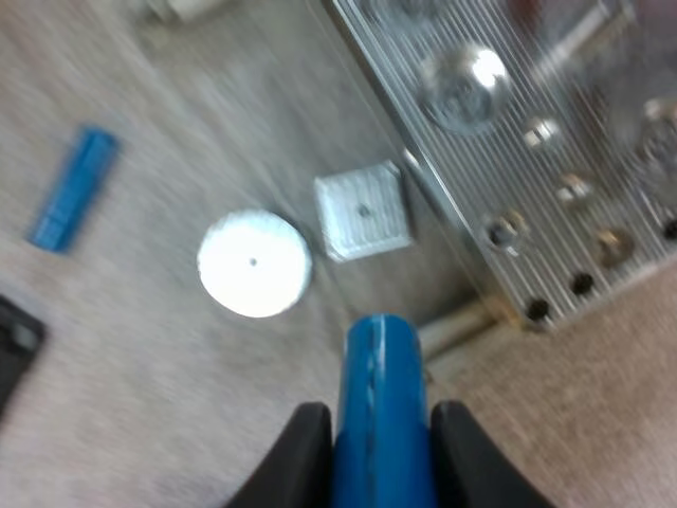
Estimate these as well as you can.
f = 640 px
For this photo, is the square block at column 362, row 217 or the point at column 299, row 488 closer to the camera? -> The point at column 299, row 488.
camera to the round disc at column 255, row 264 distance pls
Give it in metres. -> Approximately 0.304 m.
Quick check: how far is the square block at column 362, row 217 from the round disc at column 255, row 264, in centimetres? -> Approximately 5.5 cm.
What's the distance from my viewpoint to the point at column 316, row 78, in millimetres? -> Approximately 338 mm.
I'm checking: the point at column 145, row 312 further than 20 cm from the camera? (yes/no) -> Yes.
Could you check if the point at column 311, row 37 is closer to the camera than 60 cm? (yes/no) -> Yes.
